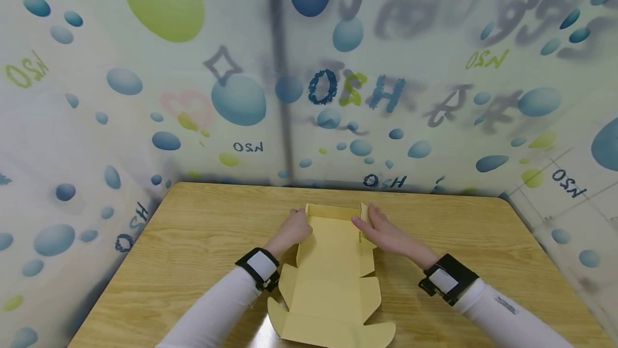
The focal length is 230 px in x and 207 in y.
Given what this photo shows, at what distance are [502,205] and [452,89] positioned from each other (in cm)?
43.8

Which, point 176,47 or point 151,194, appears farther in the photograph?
point 151,194

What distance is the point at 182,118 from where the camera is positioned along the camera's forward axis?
561mm

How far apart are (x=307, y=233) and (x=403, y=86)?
15.25 inches

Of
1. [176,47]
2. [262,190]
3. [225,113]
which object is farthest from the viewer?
[262,190]

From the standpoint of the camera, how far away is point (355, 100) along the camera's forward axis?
1.695ft

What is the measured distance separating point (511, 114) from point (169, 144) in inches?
32.43

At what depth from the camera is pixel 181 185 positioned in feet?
2.325

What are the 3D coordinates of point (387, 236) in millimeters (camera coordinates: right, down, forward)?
(160, 134, 437)

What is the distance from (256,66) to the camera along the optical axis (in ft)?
1.460

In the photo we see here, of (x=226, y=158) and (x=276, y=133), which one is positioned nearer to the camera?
(x=276, y=133)

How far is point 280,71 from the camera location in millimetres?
450

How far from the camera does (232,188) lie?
699 millimetres

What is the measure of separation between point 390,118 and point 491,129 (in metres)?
0.237

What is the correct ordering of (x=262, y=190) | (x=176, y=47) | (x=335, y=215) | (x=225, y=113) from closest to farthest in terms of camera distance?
(x=176, y=47)
(x=225, y=113)
(x=335, y=215)
(x=262, y=190)

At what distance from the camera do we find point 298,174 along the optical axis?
695 mm

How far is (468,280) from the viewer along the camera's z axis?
0.363 m

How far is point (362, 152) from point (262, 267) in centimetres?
40.5

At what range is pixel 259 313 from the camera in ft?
1.466

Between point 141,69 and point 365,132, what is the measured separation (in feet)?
1.665

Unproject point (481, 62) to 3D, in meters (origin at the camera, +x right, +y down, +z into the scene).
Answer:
(0.339, -0.231, 0.437)

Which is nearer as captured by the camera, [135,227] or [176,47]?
[176,47]

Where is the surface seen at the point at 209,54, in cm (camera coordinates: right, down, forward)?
(-17.7, -24.7, 43.3)
